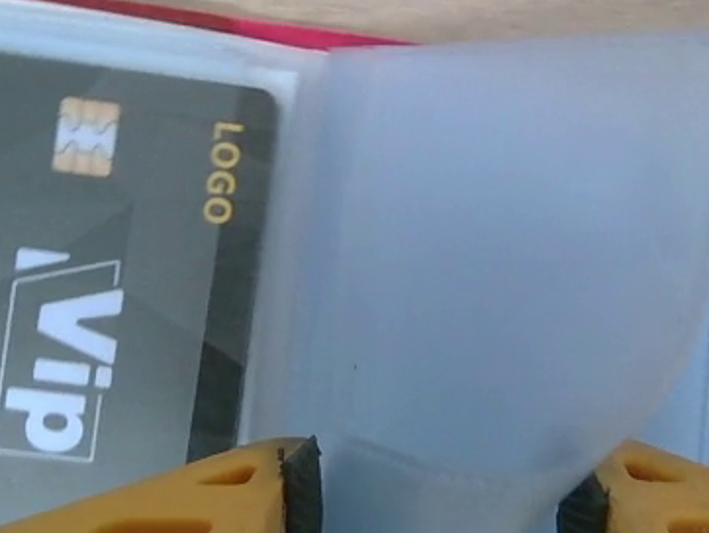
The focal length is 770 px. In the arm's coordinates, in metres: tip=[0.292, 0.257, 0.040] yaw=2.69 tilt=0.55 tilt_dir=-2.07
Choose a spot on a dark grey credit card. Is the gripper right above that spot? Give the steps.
Dark grey credit card: pixel (59, 304)
Going straight down, the gripper lands at: (440, 456)
Error right in the image ≈ -0.058 m
Error up in the image ≈ 0.019 m
Image right, in the arm's axes = (cos(yaw), sin(yaw)) = (cos(2.69), sin(2.69)) = (-0.900, 0.436)
Image up, in the arm's axes = (-sin(yaw), cos(yaw)) = (-0.436, -0.900)
Move = error right * image right + error up * image up = -0.058 * (-0.900, 0.436) + 0.019 * (-0.436, -0.900) = (0.044, -0.042) m
Goal = tip + move = (0.292, 0.257) + (0.044, -0.042) = (0.336, 0.215) m
Length of the move = sqrt(0.044^2 + (-0.042)^2) = 0.061 m
Lined up (within 0.02 m)? 0.061 >= 0.02, so no
